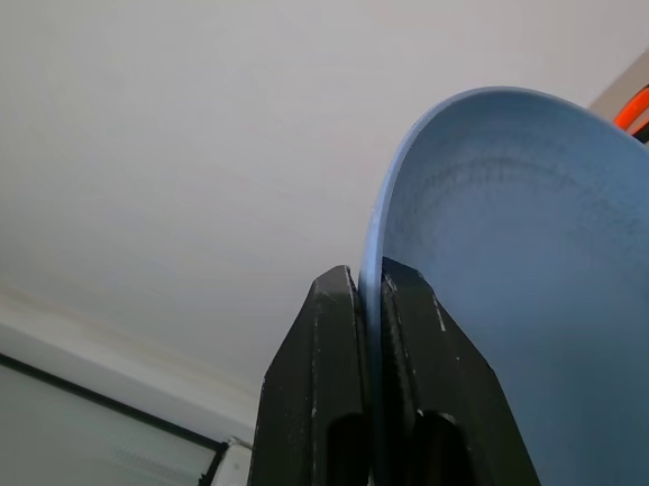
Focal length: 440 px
The photo places the surface at (276, 387) at a depth of 61 mm.
In camera coordinates, the surface at (46, 53) has a depth of 776 mm.
Taking depth into account, the surface at (504, 211) and the surface at (433, 264) are 38 mm apart.
Weighing the surface at (276, 144) against the surface at (509, 171) for camera distance, the nearer is the surface at (509, 171).
The surface at (332, 291) sits 75 mm from the camera.
